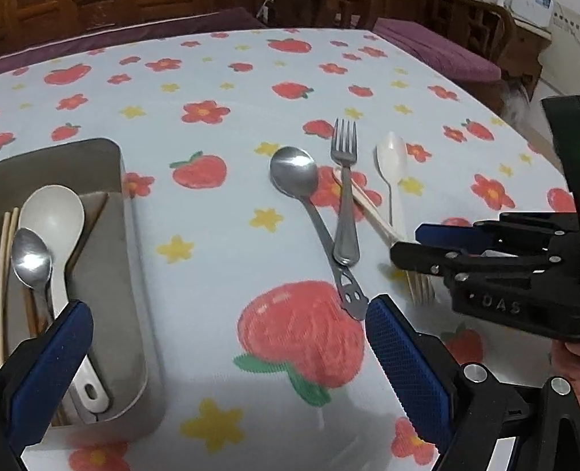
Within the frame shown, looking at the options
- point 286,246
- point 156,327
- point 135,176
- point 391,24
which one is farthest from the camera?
point 391,24

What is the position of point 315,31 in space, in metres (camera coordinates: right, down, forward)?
(0.067, -0.420, 0.642)

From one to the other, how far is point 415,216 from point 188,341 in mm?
213

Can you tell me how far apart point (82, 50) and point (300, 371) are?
3.415 ft

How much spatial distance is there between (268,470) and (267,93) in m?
0.402

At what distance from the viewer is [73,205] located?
22.3cm

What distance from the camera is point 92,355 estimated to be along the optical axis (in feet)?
0.587

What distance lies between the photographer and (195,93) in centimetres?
40.0

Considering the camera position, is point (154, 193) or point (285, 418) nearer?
point (285, 418)

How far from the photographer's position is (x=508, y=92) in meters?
1.384

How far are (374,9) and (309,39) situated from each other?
30.2 centimetres

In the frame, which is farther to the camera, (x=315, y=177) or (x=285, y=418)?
(x=315, y=177)

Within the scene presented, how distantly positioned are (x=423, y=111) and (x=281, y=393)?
0.409m

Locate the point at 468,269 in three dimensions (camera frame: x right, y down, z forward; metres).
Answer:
(0.096, 0.019, 0.170)

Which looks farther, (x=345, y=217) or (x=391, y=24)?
(x=391, y=24)

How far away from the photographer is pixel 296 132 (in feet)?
1.189

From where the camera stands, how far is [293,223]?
27.5cm

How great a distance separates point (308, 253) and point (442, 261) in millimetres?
101

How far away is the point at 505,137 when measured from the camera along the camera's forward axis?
0.435m

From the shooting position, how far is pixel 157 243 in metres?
0.244

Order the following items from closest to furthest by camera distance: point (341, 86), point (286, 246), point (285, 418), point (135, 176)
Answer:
point (285, 418), point (286, 246), point (135, 176), point (341, 86)

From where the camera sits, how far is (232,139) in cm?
34.0

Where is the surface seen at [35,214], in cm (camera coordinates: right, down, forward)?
(-18.9, -1.2, 21.2)
